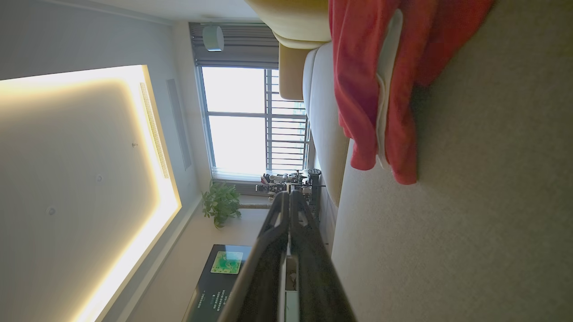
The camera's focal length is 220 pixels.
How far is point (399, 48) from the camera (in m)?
0.153
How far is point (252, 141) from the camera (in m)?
4.490
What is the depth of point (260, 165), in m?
4.739
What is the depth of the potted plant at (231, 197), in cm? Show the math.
Real size ≈ 69.1 cm
Edge pixels: (225, 183), (239, 217)
Size in pixels = √((239 − 225)² + (217 − 183)²) = 37 px
Distance = focal length × real size / size in pixels = 220 × 69.1 / 37 = 410.9 cm
